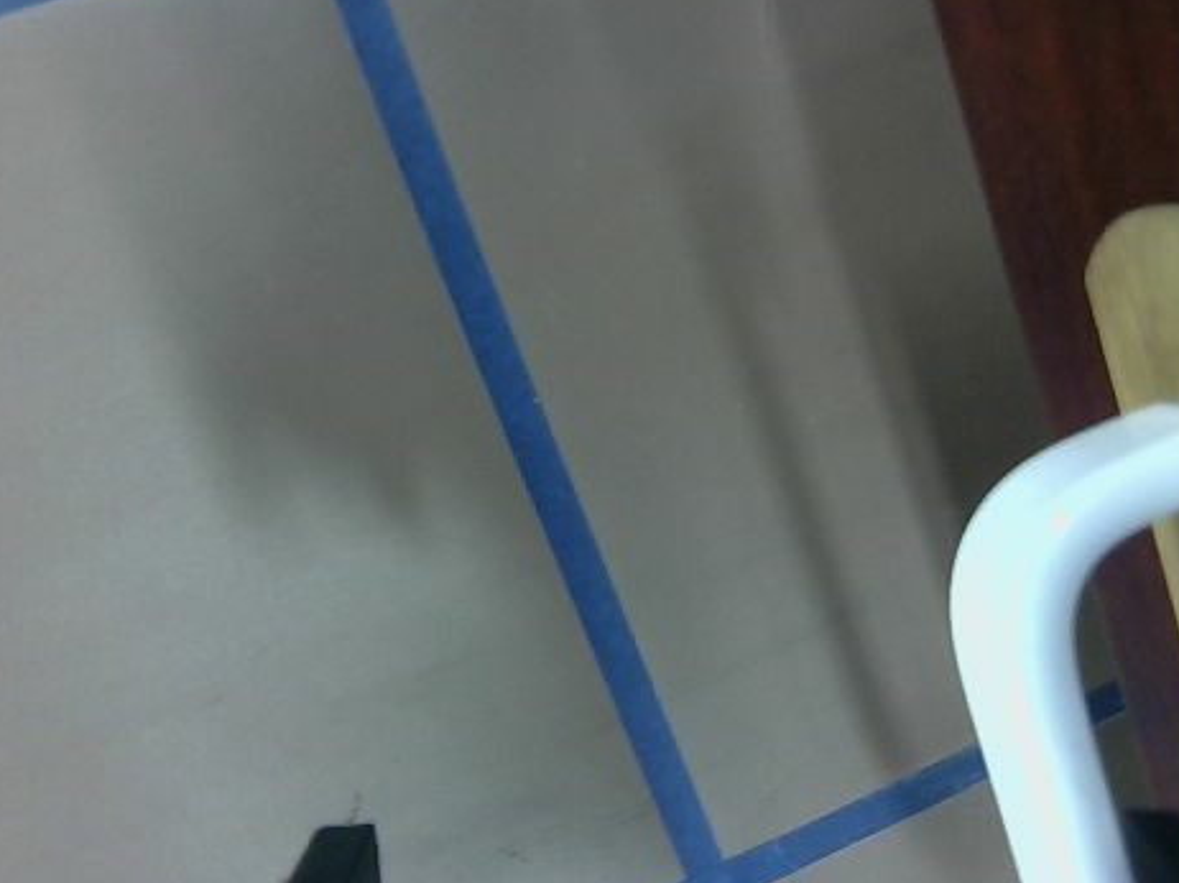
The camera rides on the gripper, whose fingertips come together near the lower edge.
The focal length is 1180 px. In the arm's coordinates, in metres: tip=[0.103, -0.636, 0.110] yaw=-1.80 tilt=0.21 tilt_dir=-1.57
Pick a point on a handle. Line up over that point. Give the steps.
Handle: at (1034, 542)
Spot straight below the gripper: (597, 640)
Offset right in the picture ≈ 0.026 m
Offset up in the picture ≈ 0.045 m
Picture right, in the arm's axes = (cos(yaw), sin(yaw)) = (cos(-1.80), sin(-1.80)) = (-0.227, -0.974)
Picture up, in the arm's axes = (-sin(yaw), cos(yaw)) = (0.974, -0.227)
Move = offset right × picture right + offset up × picture up = 0.026 × (-0.227, -0.974) + 0.045 × (0.974, -0.227) = (0.038, -0.036) m
Goal = tip + move = (0.103, -0.636) + (0.038, -0.036) = (0.141, -0.672) m
Distance to move = √(0.038² + (-0.036)²) = 0.052 m
Lined up before the move (within 0.02 m)? 0.052 ≥ 0.02, so no
